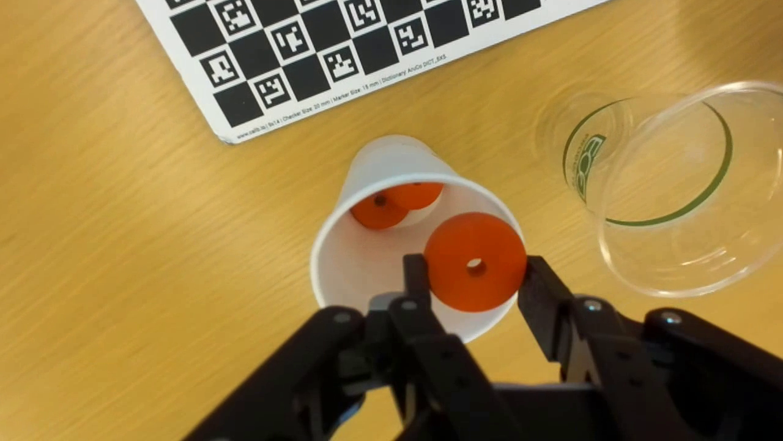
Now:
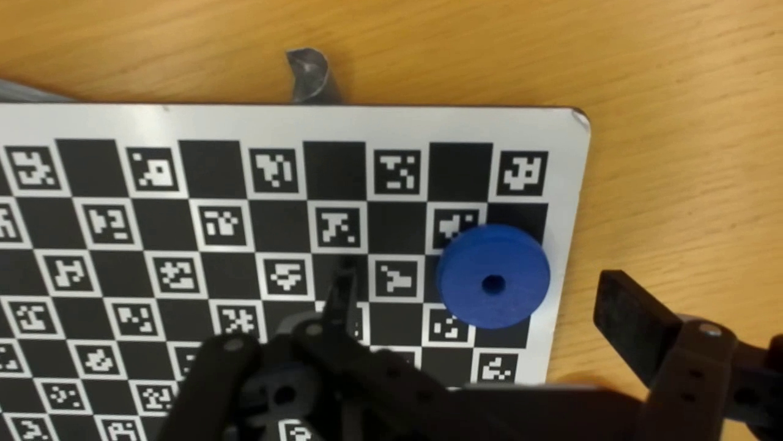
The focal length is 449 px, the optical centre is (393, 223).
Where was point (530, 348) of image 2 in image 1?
out of view
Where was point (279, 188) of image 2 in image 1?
out of view
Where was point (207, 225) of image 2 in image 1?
out of view
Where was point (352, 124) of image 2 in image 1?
out of view
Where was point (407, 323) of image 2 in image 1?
out of view
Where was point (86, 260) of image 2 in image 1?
out of view
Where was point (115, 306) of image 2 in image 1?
out of view
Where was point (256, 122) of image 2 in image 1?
out of view
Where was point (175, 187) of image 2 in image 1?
out of view
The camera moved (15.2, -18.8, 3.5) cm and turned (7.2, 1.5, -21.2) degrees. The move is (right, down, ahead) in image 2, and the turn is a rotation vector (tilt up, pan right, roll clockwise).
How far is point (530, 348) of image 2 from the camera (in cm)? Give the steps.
In image 1: out of view, so can't triangulate
Estimated depth ~ 17.3 cm
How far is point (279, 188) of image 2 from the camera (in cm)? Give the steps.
In image 1: out of view, so can't triangulate
Estimated depth ~ 14.9 cm
